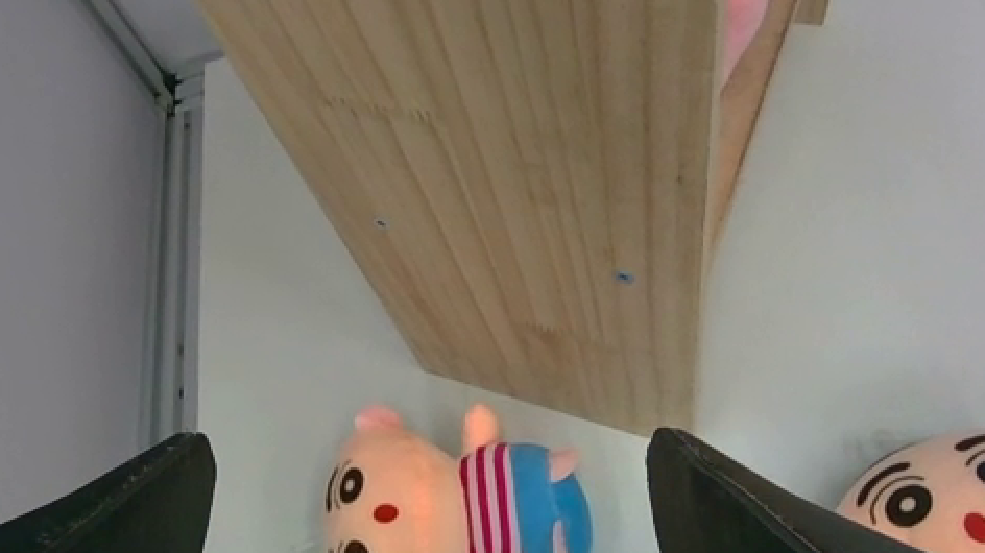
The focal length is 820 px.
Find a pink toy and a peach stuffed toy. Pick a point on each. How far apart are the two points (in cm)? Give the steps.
Pink toy: pixel (983, 501), depth ≈ 39.3 cm
Peach stuffed toy: pixel (422, 522), depth ≈ 47.4 cm
Difference across the image ≈ 27.5 cm
Depth difference = 47.4 - 39.3 = 8.1 cm
Distance = √(difference across the image² + depth difference²) = √(27.5² + 8.1²) = 28.7 cm
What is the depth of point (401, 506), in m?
0.477
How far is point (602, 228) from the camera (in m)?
0.346
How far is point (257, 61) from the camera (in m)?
0.339
